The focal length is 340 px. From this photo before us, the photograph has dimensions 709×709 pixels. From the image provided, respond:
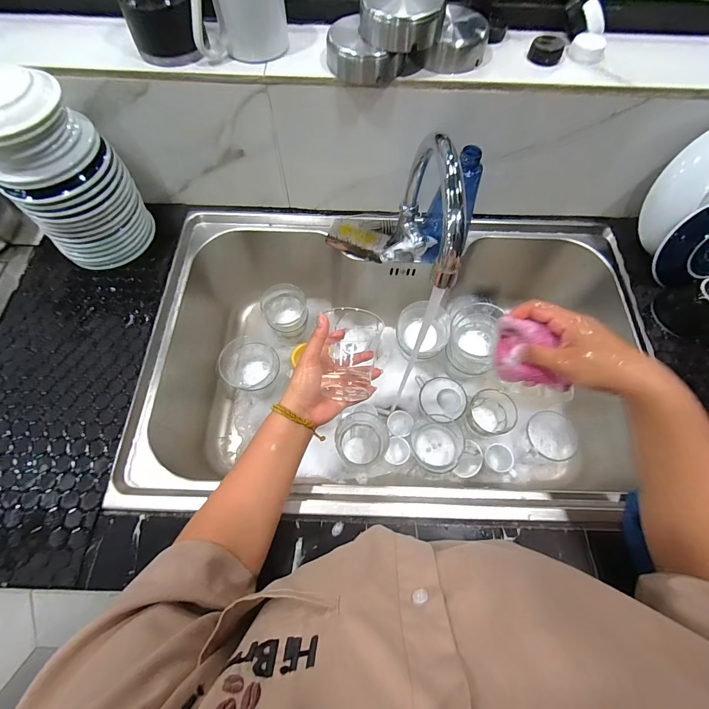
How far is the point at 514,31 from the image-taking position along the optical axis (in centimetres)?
47.9

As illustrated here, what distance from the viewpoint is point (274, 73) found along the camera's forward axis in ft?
1.434

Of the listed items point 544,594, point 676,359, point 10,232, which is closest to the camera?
point 544,594

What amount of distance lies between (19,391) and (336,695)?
54.5 cm

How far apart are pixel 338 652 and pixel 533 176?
63.9 cm

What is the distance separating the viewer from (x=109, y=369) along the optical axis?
47.8 centimetres

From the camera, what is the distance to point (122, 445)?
437 mm

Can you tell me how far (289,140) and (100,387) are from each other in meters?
0.444

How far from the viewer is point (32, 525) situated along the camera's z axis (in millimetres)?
390

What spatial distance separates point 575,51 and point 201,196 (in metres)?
0.595

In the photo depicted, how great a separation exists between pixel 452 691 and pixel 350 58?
605mm

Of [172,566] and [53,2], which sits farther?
[53,2]

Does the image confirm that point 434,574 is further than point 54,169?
No

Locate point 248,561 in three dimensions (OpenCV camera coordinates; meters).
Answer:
(-0.104, 0.202, 0.332)

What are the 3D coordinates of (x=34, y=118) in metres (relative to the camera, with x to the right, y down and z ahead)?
(-0.388, -0.286, 0.411)

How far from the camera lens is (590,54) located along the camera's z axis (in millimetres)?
449

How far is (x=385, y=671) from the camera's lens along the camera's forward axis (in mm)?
191

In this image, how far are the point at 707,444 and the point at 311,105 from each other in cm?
57.5

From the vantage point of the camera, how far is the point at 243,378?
645 mm

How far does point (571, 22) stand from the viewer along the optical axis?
17.96 inches

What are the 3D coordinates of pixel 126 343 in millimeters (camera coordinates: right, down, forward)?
(-330, -16, 492)

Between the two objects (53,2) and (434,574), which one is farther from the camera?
(53,2)

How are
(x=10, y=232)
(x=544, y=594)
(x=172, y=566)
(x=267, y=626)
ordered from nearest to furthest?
(x=267, y=626) < (x=544, y=594) < (x=172, y=566) < (x=10, y=232)
